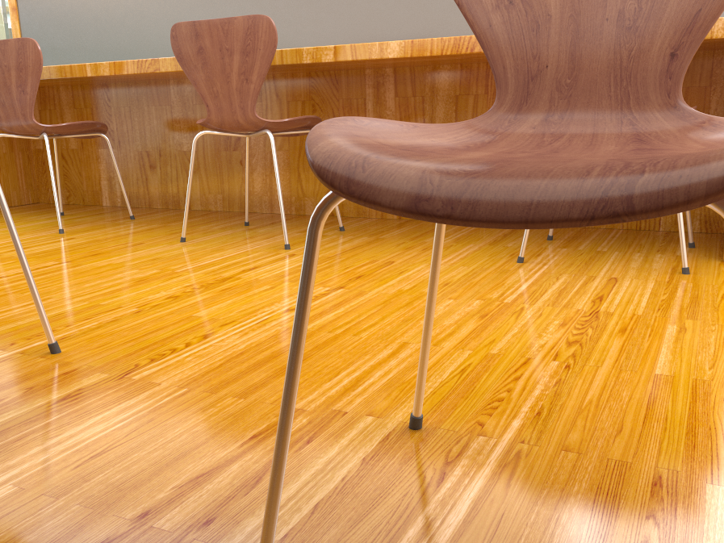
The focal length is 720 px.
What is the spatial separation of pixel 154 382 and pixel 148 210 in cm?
220

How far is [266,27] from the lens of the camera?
2078 millimetres

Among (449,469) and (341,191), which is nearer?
(341,191)

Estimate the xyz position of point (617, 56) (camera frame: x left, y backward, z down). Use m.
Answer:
(-0.25, -0.70, -0.21)

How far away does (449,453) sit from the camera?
0.86 metres

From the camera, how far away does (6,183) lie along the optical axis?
3441 mm

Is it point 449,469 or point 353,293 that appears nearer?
point 449,469

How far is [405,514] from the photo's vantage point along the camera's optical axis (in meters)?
0.73

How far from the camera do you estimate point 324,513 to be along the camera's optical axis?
2.43 ft

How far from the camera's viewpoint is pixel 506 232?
2.38 meters

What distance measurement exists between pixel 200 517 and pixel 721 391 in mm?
744

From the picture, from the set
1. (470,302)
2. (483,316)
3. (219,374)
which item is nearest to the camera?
(219,374)

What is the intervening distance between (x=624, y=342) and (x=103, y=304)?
1.10m

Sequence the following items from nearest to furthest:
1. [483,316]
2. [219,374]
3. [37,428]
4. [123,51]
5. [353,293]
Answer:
[37,428] → [219,374] → [483,316] → [353,293] → [123,51]

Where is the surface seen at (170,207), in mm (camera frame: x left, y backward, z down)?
(861, -3234, -287)

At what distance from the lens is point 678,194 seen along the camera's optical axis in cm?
42

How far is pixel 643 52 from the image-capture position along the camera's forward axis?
689mm

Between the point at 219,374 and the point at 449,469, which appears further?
the point at 219,374

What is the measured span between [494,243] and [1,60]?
1856 millimetres

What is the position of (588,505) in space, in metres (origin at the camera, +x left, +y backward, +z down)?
(-0.24, -0.74, 0.24)

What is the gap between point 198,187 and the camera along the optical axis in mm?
3139

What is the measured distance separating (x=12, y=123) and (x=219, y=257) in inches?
46.0

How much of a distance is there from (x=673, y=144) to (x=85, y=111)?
318cm
